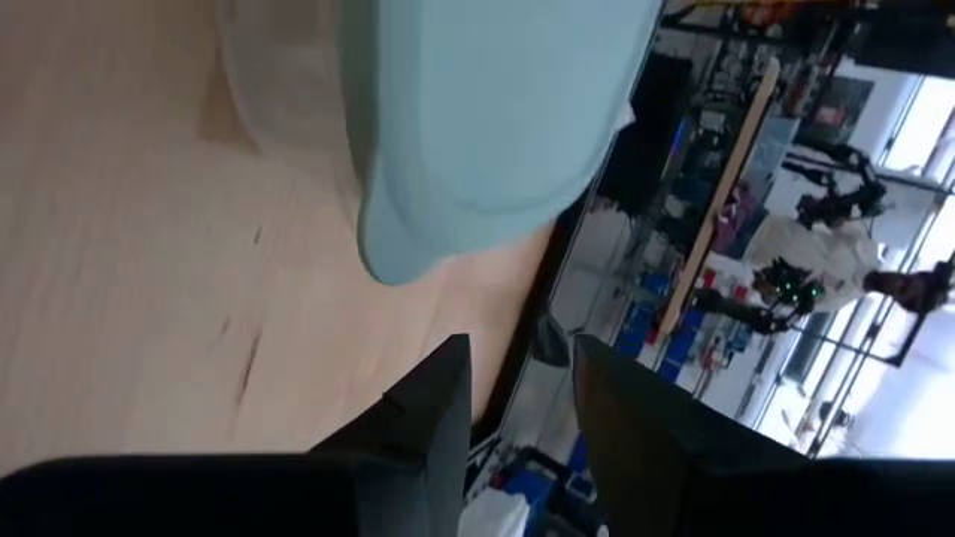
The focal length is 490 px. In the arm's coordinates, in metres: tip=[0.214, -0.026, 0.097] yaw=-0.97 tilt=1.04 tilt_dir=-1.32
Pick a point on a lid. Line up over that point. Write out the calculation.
Lid: at (478, 120)
Where the gripper would land: (219, 213)
Error right in the image ≈ 0.040 m
Error up in the image ≈ 0.033 m
Image right, in the arm's axes = (cos(yaw), sin(yaw)) = (cos(-0.97), sin(-0.97)) = (0.565, -0.825)
Image up, in the arm's axes = (-sin(yaw), cos(yaw)) = (0.825, 0.565)
Move = error right × image right + error up × image up = 0.040 × (0.565, -0.825) + 0.033 × (0.825, 0.565) = (0.050, -0.014) m
New position = tip + move = (0.214, -0.026) + (0.050, -0.014) = (0.264, -0.040) m
Length of the move = √(0.050² + (-0.014)²) = 0.052 m
Lined up already (within 0.02 m)? 0.052 ≥ 0.02, so no
